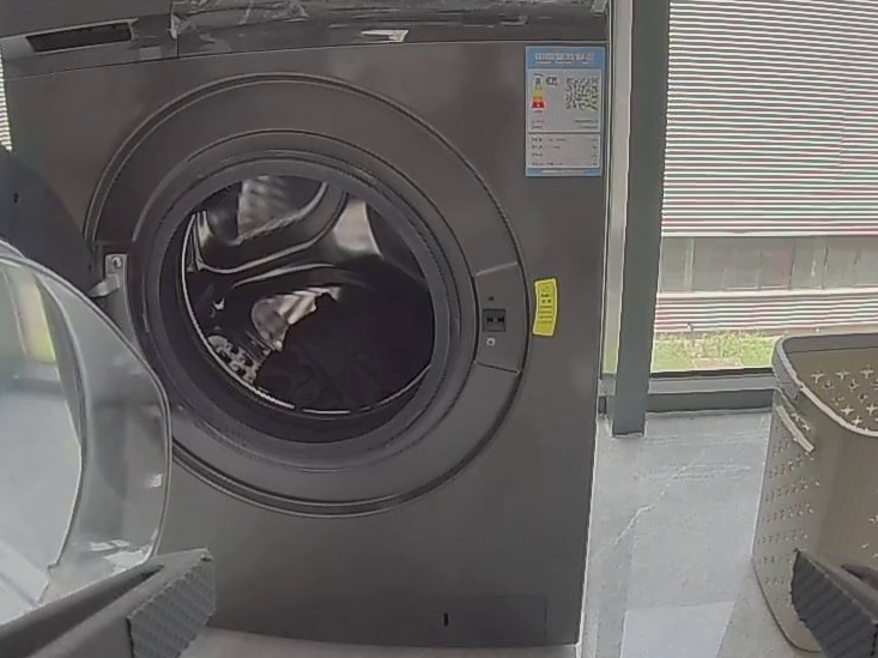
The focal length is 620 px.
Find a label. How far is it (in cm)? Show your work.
Pixel: (561, 76)
Edges: (565, 46), (565, 175)
Span in pixels = 175 - 46 = 129 px
Actual span ≈ 10.8 cm
Depth = focal length × actual span / span in pixels = 620 × 10.8 / 129 = 51.9 cm
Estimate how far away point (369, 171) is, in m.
0.54
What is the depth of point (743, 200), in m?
1.17
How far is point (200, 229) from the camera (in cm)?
56.7
